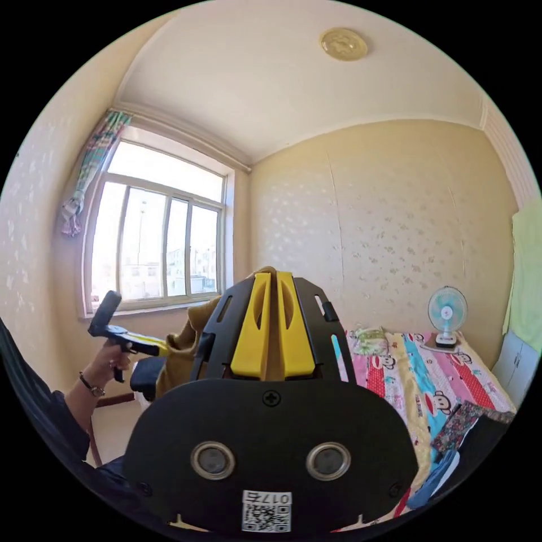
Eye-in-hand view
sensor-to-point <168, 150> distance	144 centimetres.
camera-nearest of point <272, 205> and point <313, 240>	Point <313, 240>.
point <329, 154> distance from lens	157 centimetres.
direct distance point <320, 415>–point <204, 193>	255 centimetres.
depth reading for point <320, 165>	165 centimetres.
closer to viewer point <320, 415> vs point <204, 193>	Point <320, 415>.
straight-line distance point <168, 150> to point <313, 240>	226 centimetres.
